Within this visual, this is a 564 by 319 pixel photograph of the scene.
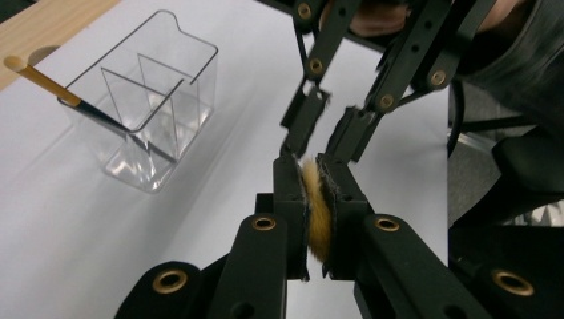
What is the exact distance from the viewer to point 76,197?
25.9cm

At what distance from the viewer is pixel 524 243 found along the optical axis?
435mm

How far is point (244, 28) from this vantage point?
0.427 metres

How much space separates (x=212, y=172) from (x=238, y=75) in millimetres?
147

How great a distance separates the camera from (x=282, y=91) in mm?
381

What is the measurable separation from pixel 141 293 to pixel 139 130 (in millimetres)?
166

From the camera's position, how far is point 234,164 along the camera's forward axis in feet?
1.022

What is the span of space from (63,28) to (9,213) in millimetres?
273

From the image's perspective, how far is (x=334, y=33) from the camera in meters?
0.123

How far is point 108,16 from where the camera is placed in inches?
15.05

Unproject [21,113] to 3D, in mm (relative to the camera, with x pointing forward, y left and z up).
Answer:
(288, 261, 46)

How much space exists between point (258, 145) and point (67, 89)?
7.24 inches

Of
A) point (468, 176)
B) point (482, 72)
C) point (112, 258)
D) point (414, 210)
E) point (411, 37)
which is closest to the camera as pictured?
point (411, 37)

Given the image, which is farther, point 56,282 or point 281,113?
point 281,113

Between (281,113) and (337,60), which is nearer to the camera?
(281,113)

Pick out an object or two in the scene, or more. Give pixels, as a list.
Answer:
- clear divided container (142,100)

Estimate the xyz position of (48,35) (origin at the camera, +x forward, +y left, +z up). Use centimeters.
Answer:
(37.6, 30.7, 16.3)

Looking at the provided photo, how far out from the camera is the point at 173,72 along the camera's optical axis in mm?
256
